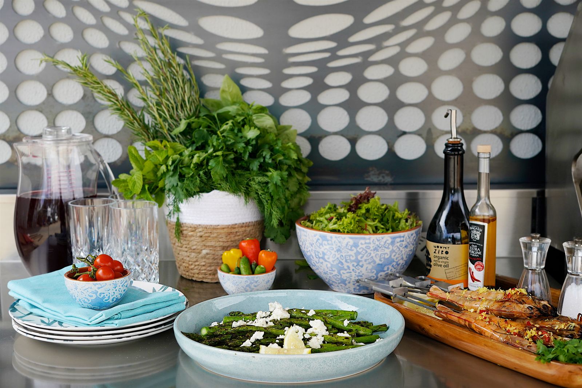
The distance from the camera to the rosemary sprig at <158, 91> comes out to 1.5 m.
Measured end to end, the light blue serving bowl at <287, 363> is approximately 0.3 m.
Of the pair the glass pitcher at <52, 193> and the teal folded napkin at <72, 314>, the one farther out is the glass pitcher.
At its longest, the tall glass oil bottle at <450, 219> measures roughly 0.3 m.
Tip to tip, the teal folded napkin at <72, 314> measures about 0.3 m.
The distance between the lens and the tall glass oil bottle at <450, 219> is 1.4 m.
